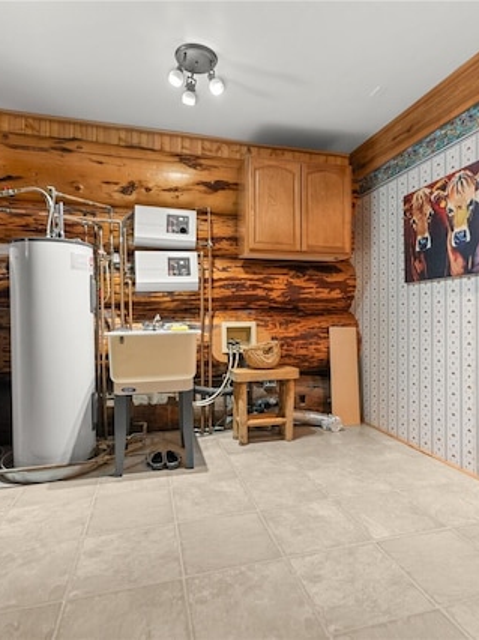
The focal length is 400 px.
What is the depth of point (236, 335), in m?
3.734
